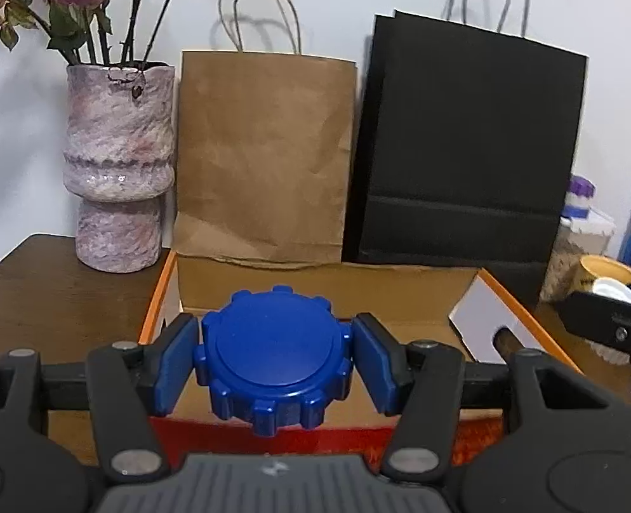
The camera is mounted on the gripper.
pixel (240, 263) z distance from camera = 0.458m
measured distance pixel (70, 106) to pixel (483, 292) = 0.486m
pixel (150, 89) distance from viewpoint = 0.452m
